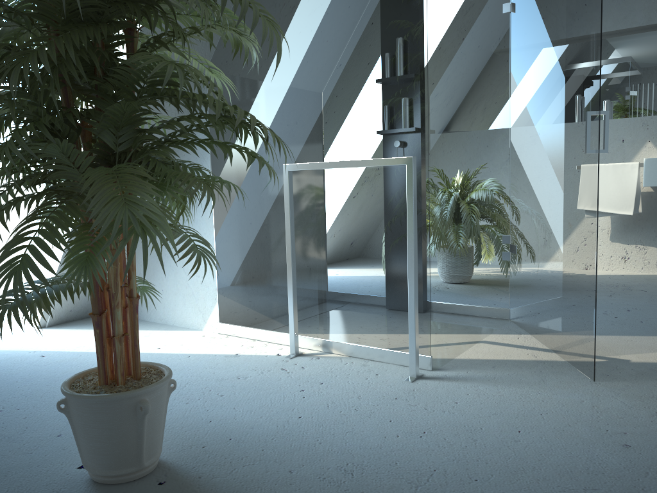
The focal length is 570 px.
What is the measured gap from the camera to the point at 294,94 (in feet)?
8.45

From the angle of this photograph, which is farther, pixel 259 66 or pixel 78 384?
pixel 259 66

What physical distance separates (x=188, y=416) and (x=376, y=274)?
959mm

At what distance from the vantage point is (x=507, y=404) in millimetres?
1949

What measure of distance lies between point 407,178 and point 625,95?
3350mm

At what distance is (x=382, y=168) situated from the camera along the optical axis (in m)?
2.35

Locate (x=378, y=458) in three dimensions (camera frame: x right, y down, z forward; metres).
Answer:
(0.14, 0.59, 1.59)

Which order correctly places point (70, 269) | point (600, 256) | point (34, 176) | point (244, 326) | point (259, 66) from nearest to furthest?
point (70, 269) → point (34, 176) → point (259, 66) → point (244, 326) → point (600, 256)

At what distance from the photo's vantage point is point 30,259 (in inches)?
46.8

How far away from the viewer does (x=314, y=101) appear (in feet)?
8.25

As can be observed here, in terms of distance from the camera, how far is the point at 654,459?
154 centimetres

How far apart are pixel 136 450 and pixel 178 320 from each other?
5.76 ft

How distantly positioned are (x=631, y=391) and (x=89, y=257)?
6.07 ft

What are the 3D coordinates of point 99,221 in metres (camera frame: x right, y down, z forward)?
(-0.43, -0.05, 1.06)

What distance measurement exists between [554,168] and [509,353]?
32.7 inches

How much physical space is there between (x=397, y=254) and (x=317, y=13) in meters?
1.10

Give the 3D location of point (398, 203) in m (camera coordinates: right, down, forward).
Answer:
(0.29, -0.18, 2.33)

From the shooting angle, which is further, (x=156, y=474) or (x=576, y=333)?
(x=576, y=333)

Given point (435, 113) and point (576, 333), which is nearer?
point (576, 333)

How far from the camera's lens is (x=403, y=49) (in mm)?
2246

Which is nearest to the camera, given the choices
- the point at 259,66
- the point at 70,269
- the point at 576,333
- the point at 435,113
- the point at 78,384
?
the point at 70,269

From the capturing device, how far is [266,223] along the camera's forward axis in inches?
108

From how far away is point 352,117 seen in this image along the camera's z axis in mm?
2412
